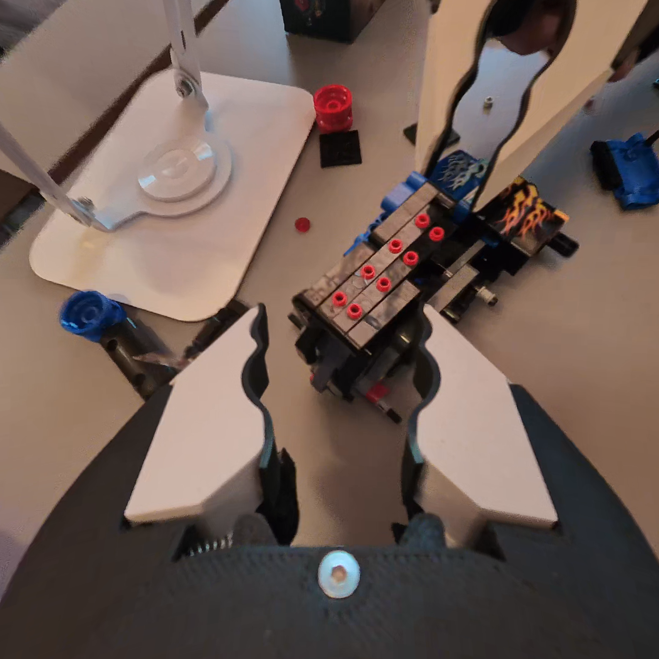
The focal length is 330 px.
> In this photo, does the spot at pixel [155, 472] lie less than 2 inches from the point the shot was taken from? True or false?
false
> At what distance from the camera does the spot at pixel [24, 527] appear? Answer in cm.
19.6 centimetres
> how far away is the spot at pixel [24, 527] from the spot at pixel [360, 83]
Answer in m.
0.401 metres
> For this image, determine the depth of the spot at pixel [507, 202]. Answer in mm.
165 millimetres
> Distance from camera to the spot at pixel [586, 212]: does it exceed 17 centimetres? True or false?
true
